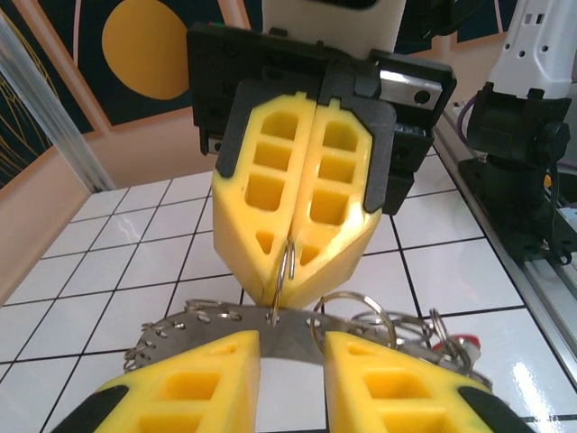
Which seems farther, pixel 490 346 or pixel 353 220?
pixel 490 346

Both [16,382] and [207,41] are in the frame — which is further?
[16,382]

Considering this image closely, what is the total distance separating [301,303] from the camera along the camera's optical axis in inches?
4.15

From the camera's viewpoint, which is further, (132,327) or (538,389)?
(132,327)

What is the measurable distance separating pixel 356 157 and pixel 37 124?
826mm

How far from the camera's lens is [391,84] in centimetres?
13.6

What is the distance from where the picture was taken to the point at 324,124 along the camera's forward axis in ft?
0.370

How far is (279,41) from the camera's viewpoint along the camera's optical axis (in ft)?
0.416

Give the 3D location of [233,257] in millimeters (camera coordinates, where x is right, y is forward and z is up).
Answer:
(-16, 108, -12)

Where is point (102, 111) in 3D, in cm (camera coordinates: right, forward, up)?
(-38.7, 74.2, 22.4)

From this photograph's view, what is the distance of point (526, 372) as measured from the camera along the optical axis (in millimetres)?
298

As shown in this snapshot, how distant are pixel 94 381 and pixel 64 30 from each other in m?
0.616

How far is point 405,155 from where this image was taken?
0.152 meters

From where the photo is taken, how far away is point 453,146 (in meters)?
0.582

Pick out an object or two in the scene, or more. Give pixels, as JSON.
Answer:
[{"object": "keyring", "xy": [222, 316]}, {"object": "thin split ring", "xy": [287, 264]}]

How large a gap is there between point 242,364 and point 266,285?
2.5 centimetres

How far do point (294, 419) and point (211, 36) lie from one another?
311 millimetres

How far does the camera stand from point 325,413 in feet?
1.027
